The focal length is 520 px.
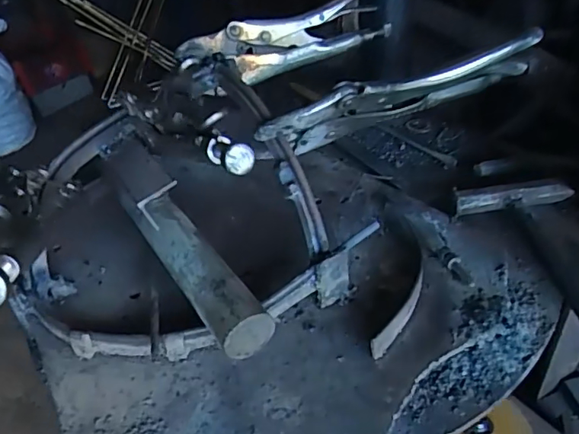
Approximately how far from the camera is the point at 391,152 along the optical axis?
1.700 feet

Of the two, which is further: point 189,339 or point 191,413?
point 189,339

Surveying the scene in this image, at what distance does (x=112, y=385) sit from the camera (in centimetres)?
31.1

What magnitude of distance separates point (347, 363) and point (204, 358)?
8.8 cm

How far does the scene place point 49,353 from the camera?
1.104 ft

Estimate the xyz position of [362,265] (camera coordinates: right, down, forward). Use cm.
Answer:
(5.2, 3.5, 37.5)

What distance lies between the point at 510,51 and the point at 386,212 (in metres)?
0.141

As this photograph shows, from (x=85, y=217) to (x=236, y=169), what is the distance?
288 millimetres

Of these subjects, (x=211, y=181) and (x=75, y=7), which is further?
(x=75, y=7)

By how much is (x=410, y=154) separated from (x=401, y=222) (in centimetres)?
14.3

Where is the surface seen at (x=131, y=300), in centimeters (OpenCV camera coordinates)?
(-11.3, 5.9, 37.1)

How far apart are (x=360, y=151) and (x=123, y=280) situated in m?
0.266

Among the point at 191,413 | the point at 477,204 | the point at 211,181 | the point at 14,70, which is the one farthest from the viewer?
the point at 14,70

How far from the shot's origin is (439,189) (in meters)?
0.465

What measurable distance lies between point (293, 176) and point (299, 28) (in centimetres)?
15.8

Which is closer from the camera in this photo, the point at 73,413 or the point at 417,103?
the point at 73,413

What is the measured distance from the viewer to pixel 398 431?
29.9 cm

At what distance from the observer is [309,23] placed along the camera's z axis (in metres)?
0.417

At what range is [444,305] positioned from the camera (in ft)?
1.106

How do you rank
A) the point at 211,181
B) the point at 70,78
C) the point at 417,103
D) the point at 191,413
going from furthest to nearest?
1. the point at 70,78
2. the point at 211,181
3. the point at 417,103
4. the point at 191,413

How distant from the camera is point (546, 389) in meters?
0.849

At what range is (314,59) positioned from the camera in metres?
0.433

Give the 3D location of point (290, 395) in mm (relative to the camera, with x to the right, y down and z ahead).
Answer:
(1, 101, 296)
